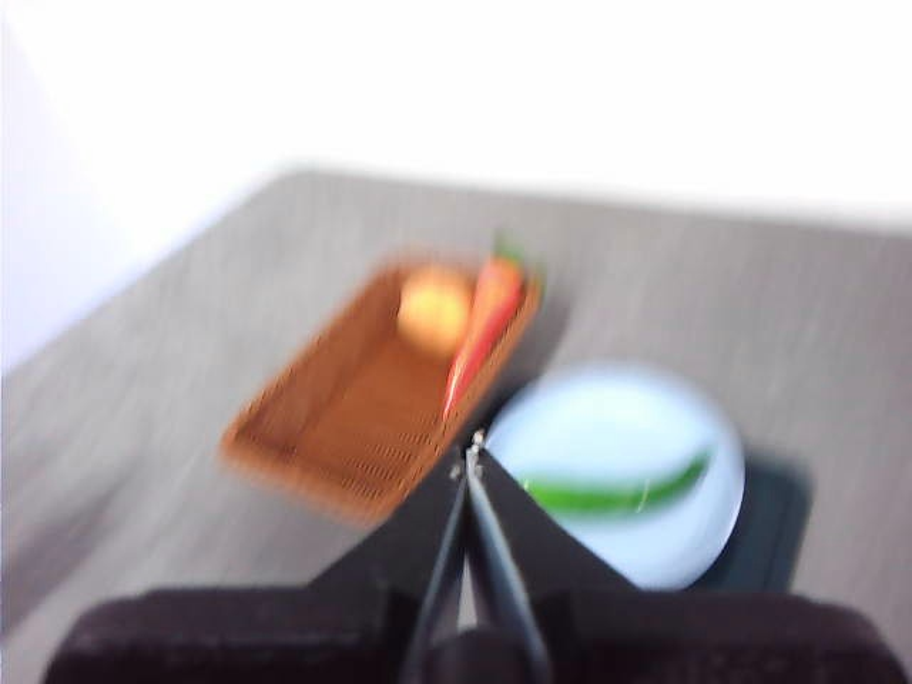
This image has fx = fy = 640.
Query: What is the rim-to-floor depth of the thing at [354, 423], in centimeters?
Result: 5.7
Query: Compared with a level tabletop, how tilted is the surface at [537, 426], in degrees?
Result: 31
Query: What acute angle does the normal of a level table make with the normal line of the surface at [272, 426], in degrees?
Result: 81
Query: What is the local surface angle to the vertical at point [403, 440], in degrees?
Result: 89
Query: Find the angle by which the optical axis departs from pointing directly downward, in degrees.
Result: 48
